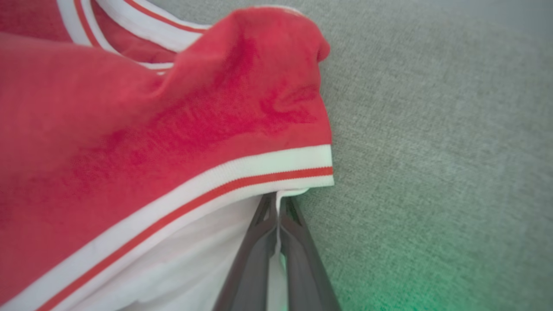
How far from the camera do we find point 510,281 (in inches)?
2.71
